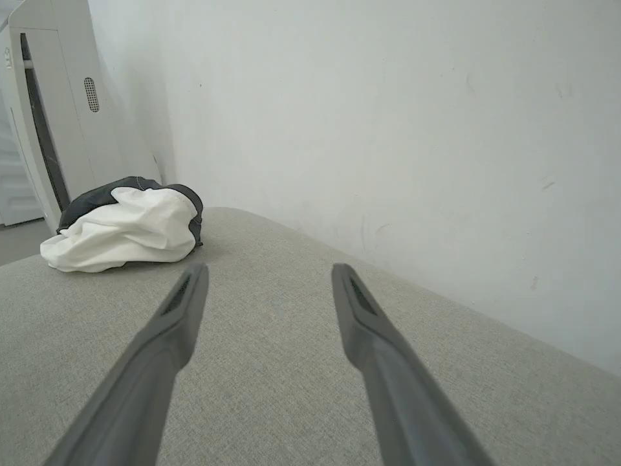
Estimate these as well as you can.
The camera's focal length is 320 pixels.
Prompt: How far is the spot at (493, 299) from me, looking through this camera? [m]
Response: approximately 0.495 metres

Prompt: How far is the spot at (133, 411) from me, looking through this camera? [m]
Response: approximately 0.060 metres

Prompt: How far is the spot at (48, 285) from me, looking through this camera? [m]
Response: approximately 0.332 metres

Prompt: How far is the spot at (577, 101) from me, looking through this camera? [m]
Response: approximately 0.368 metres

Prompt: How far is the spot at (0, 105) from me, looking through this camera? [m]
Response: approximately 1.039 metres

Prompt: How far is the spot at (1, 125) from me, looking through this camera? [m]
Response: approximately 1.058 metres

